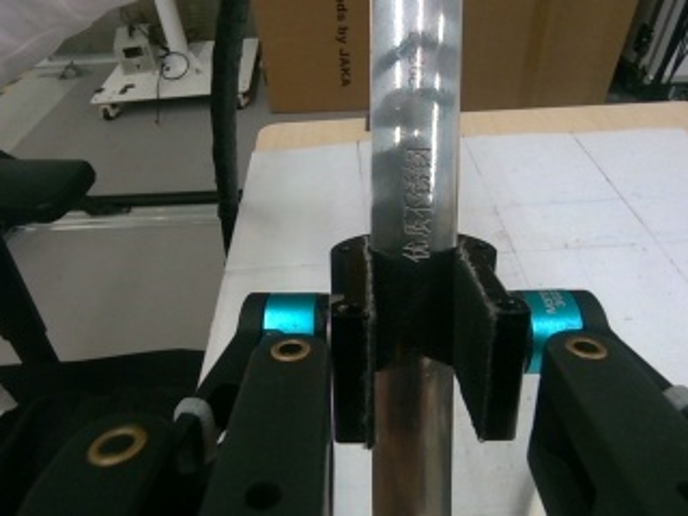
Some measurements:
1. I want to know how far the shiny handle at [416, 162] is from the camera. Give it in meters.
0.097
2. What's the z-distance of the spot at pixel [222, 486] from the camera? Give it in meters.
0.047
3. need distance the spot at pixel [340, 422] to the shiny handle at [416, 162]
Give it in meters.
0.053
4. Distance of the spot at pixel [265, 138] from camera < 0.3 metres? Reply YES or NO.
NO.
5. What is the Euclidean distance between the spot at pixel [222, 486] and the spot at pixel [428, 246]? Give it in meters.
0.064
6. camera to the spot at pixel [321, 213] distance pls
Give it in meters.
0.457
